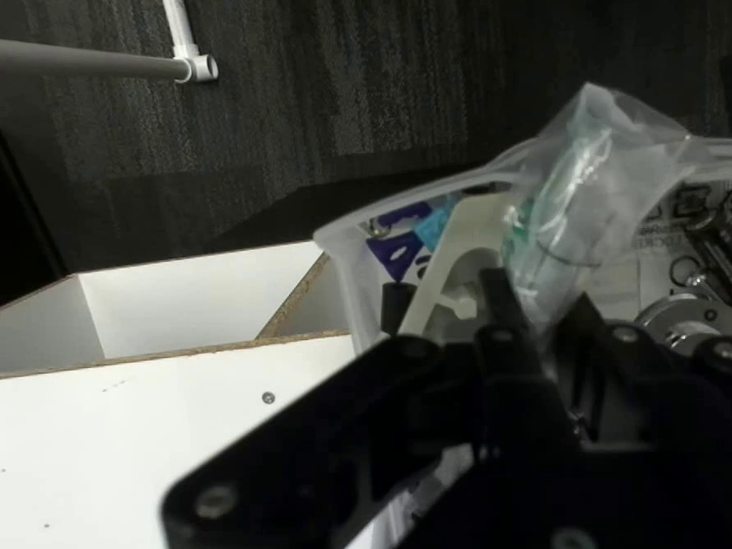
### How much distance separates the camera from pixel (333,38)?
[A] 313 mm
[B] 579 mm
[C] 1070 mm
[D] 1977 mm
[C]

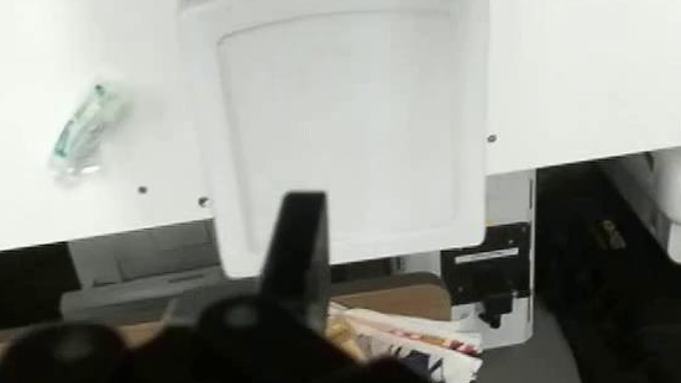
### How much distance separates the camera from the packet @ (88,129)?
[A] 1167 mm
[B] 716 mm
[B]

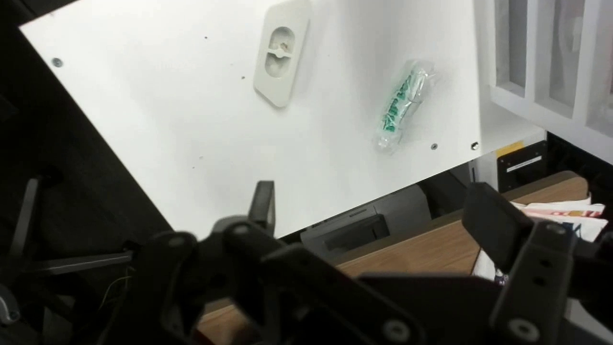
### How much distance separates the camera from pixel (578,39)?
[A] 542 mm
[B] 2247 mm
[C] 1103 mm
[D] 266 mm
[D]

